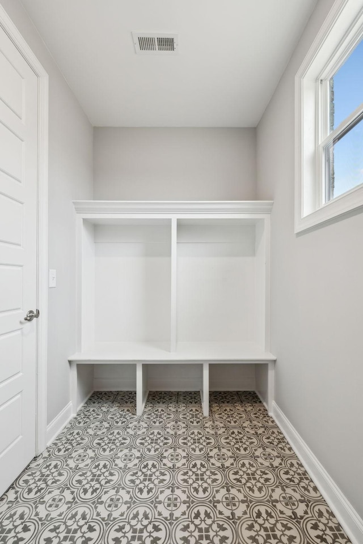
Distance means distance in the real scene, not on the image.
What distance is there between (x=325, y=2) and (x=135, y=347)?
2625mm

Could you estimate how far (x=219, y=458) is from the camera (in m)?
1.59

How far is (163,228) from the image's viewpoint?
8.44 feet

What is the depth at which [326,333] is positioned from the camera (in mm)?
1346

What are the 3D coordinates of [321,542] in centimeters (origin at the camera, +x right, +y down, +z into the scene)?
(59, 114, 109)

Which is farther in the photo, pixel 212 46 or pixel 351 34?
pixel 212 46

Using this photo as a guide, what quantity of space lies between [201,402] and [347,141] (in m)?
2.19

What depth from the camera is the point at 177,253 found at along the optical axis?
2582mm

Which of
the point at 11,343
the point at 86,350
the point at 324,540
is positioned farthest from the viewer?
the point at 86,350

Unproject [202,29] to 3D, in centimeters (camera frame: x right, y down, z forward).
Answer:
(13, -148, 157)

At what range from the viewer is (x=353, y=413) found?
113 centimetres

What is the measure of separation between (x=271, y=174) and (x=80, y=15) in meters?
1.67

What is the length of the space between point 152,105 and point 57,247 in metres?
1.50

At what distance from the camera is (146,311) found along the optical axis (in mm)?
2600

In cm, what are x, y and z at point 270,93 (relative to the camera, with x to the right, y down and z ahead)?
(73, -148, 214)

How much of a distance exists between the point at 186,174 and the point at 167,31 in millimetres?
1158

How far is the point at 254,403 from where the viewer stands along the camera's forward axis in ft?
7.55

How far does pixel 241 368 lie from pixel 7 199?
7.84 ft

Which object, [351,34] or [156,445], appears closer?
[351,34]

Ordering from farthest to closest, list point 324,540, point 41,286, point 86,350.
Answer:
point 86,350, point 41,286, point 324,540

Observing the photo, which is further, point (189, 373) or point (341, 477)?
point (189, 373)

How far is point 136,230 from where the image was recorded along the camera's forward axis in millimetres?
2574

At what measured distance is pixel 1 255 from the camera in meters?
1.32
